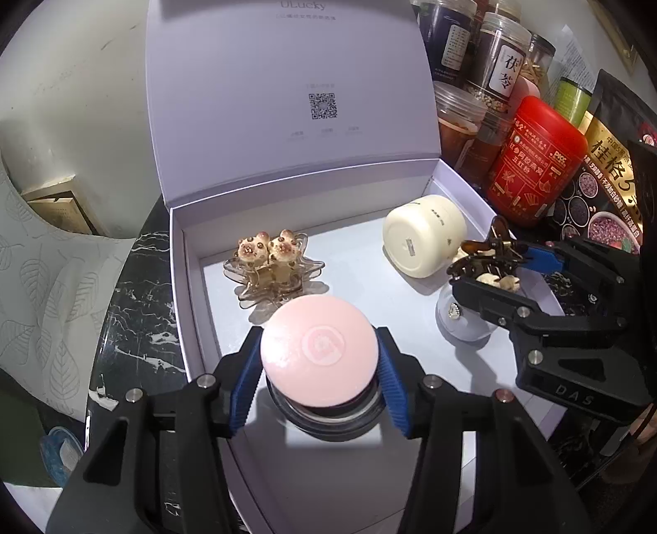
point (501, 295) to point (351, 334) straight line (cm) = 8.0
depth at point (340, 354) (cm) = 10.0
depth of point (501, 295) (cm) = 10.7
point (138, 376) range from camera (cm) = 12.5
